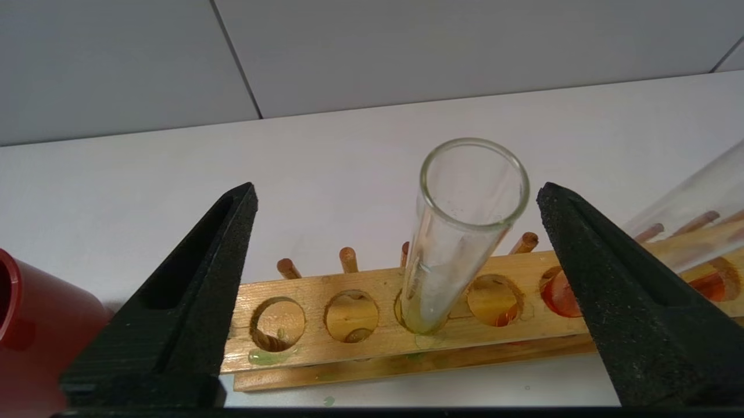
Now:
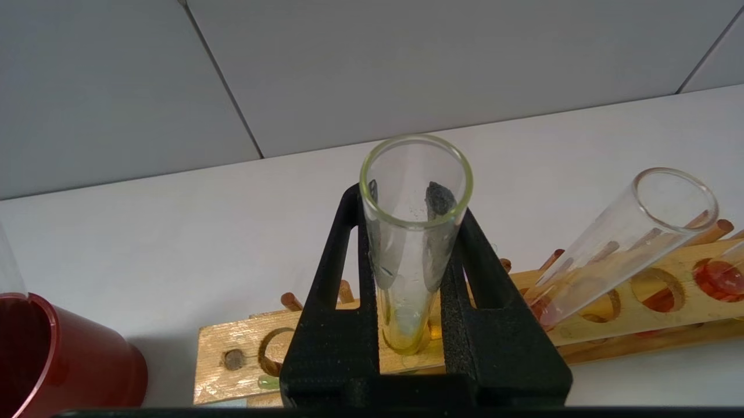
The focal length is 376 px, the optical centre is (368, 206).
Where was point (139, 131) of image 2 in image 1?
[126, 79]
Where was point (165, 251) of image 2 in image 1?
[151, 212]
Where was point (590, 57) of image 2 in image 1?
[621, 27]
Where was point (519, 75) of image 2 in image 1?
[544, 43]
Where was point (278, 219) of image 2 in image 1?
[274, 185]
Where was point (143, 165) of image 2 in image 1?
[129, 118]
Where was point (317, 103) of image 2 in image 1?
[323, 59]
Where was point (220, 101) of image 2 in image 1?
[216, 49]
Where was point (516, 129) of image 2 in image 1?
[533, 104]
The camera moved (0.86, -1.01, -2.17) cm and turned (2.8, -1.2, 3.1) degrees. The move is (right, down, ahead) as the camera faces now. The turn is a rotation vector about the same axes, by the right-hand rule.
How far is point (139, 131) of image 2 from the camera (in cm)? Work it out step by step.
Match in image 1: (126, 79)
Lens distortion: small
With the camera's turn undone = (126, 79) rotated by (-2.8, 1.2, -3.1) degrees = (134, 113)
Disparity in y = 113 - 131 = -18 px
Pixels from centre = 113 - 206 = -93 px
Depth = (focal length · move down - pixels from centre · move ahead) / disparity = (376 · (-1.01) - (-93) · (-2.17)) / (-18) = (-379.76 - 201.81) / (-18) = -581.57 / (-18) = 32.3 cm
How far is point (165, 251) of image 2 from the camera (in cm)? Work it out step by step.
Match in image 1: (151, 212)
Lens distortion: small
With the camera's turn undone = (151, 212) rotated by (-2.8, 1.2, -3.1) degrees = (162, 242)
Disparity in y = 242 - 251 = -9 px, too small to triangulate
Depth by eye ≈ 32.9 cm
